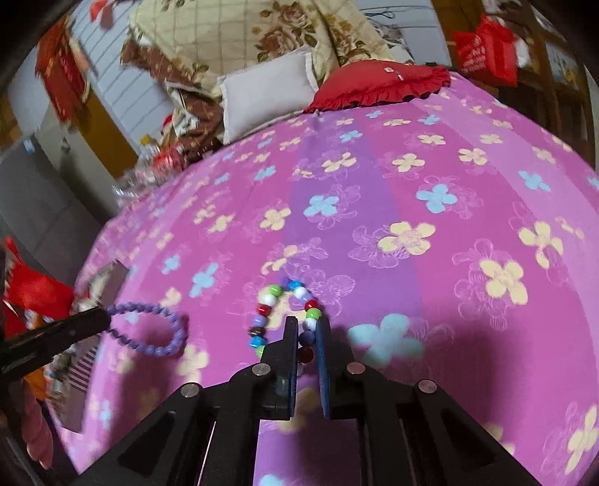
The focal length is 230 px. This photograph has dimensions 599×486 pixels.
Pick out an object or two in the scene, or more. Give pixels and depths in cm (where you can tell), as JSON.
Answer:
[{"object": "multicolour bead bracelet", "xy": [273, 317]}, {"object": "pink flowered bedspread", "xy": [412, 187], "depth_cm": 19.3}, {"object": "purple bracelet", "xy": [149, 331]}]

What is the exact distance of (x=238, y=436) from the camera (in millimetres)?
47

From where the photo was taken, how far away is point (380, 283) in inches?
5.82

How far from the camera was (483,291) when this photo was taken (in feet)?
0.364

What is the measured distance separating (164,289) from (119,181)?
958mm

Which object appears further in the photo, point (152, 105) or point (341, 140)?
point (152, 105)

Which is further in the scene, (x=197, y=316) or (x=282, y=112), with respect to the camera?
(x=282, y=112)

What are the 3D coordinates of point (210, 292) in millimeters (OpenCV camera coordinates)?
(-89, 27, 212)

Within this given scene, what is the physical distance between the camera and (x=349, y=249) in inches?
6.99

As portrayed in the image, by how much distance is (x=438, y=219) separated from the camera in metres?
0.159

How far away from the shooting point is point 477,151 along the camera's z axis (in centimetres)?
18.7

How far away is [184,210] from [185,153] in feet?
2.058

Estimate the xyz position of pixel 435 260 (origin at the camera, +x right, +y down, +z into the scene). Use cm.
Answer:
(9.3, -0.3, 14.0)

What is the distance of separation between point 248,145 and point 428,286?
1.734ft

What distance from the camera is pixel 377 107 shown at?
37.8 cm

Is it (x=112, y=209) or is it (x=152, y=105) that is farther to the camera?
(x=112, y=209)

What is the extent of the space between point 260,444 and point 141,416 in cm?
13.9

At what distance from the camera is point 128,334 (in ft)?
0.760
